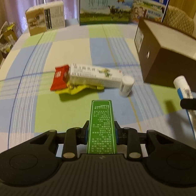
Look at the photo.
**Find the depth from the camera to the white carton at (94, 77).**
23.6 centimetres

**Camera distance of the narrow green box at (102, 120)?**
12.9 centimetres

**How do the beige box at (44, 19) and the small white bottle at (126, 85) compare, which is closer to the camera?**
the small white bottle

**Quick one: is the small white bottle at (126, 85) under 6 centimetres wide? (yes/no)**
yes

